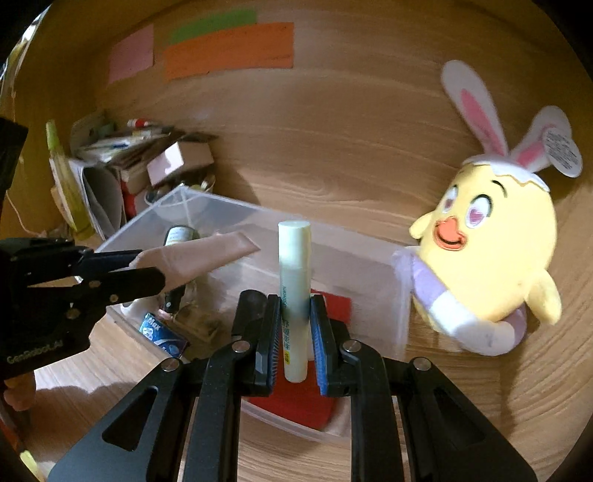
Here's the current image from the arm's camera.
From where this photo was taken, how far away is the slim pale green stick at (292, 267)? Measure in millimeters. It's roughly 107 millimeters from the lens.
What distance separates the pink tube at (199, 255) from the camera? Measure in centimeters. It's about 17 centimeters away.
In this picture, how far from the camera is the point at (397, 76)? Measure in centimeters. It's about 18 centimeters away.
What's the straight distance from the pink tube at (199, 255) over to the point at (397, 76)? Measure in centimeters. Straight line: 27 centimeters.
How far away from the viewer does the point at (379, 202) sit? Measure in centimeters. The depth is 28 centimeters.
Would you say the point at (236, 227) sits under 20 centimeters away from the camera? nope
